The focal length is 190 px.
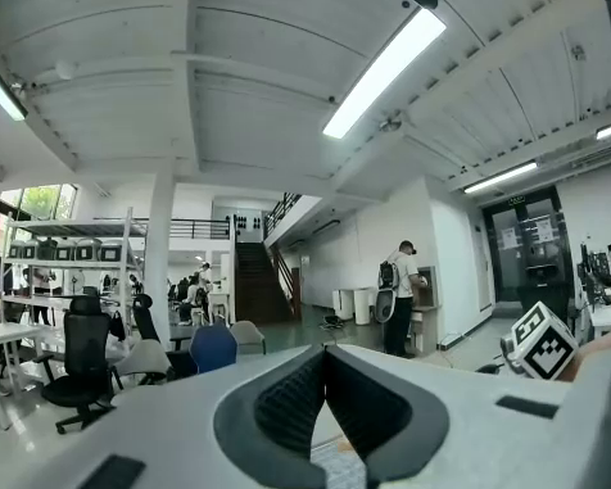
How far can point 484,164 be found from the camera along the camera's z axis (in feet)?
7.463

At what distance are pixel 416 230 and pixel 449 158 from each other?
4.026ft

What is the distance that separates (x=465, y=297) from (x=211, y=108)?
4.367 m

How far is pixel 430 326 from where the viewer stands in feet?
7.501

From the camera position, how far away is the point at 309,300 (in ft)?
19.659

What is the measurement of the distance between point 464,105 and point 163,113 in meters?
3.013

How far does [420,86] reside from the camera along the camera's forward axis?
4.248ft

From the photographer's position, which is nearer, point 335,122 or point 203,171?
point 335,122

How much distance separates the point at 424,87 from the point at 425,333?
9.456ft

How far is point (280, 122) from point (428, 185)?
2387 millimetres

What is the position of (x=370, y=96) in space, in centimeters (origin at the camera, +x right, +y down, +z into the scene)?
(43.1, -103.1, 111.8)

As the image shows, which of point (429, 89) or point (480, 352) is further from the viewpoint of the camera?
point (480, 352)

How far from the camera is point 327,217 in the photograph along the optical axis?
470.4 centimetres

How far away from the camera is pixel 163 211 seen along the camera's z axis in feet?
6.856

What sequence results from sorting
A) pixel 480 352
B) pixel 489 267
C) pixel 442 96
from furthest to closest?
pixel 489 267 > pixel 480 352 > pixel 442 96

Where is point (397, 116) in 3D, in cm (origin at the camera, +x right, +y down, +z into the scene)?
(92.2, -133.9, 167.1)

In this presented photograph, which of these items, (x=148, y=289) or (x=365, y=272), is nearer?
(x=148, y=289)

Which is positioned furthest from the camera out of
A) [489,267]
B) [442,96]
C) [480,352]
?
[489,267]

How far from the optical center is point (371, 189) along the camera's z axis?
332.8 cm

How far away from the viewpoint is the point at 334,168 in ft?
9.102

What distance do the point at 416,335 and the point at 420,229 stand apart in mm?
1625

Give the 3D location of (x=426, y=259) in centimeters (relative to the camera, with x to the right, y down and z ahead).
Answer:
(184.9, 22.5, 262.9)

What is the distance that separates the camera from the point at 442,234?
8.525 feet
